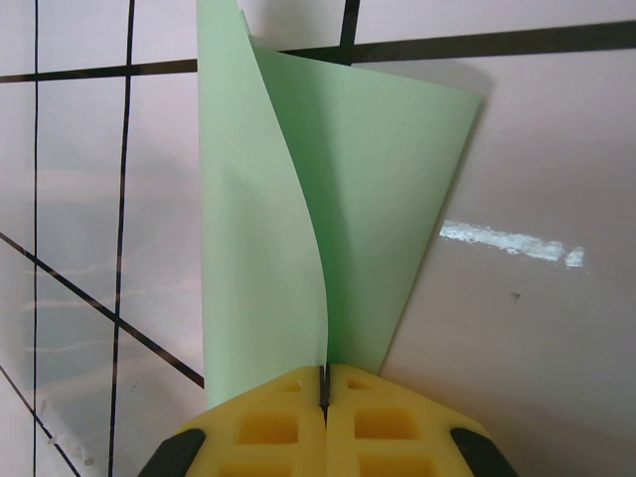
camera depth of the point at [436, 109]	75 mm.
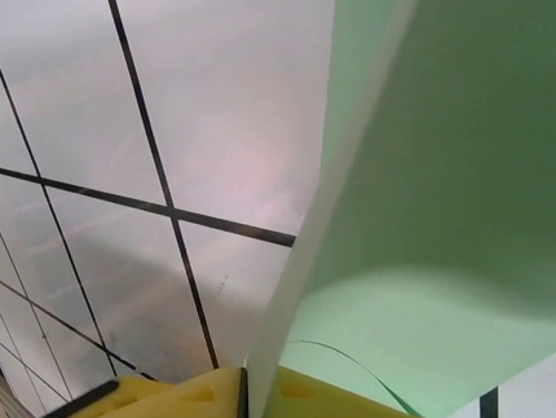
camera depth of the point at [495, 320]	104 mm.
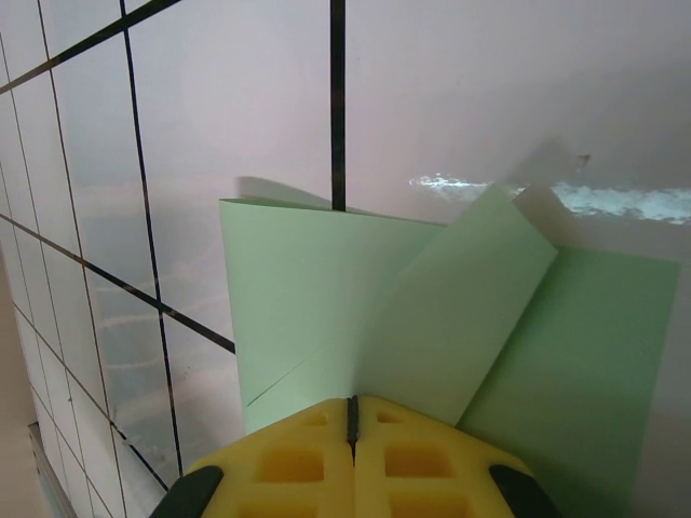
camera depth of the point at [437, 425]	75 mm.
